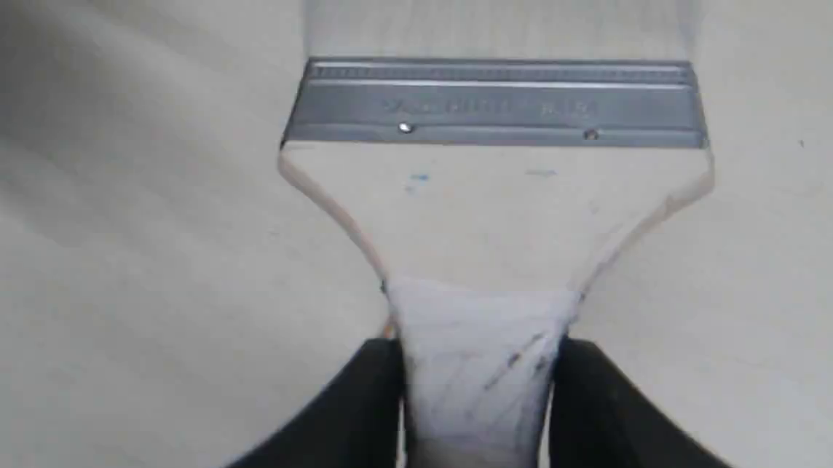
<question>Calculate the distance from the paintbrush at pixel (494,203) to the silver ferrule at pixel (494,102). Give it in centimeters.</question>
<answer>2.3 centimeters</answer>
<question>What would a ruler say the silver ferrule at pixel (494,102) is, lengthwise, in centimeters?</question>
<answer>7.9 centimeters</answer>
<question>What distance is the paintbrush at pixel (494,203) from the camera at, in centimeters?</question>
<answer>11.9 centimeters</answer>
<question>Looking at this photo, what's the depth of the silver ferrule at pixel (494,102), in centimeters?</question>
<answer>12.9 centimeters</answer>
